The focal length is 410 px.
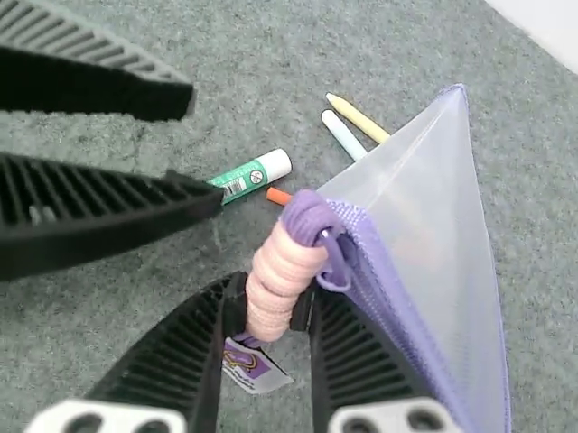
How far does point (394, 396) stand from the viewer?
3.24 inches

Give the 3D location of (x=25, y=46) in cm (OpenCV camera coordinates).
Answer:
(-6.8, -4.3, 10.1)

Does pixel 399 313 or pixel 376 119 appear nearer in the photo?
pixel 399 313

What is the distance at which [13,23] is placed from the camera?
103mm

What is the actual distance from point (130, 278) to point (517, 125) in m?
0.362

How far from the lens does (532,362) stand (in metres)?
0.309

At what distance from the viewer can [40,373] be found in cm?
23.5

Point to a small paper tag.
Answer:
[246, 370]

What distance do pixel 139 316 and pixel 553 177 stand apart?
0.369 m

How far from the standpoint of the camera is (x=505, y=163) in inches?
14.51

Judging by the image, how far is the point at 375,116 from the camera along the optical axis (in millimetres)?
353

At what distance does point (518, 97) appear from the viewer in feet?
1.316

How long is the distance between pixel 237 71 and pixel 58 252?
280mm

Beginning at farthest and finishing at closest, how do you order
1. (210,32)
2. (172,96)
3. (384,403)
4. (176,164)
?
(210,32), (176,164), (172,96), (384,403)

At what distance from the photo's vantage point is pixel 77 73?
0.105 meters

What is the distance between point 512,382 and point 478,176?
167 millimetres

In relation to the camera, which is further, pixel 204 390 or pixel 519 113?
pixel 519 113

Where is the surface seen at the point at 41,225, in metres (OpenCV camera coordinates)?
(-0.051, 0.002, 0.082)
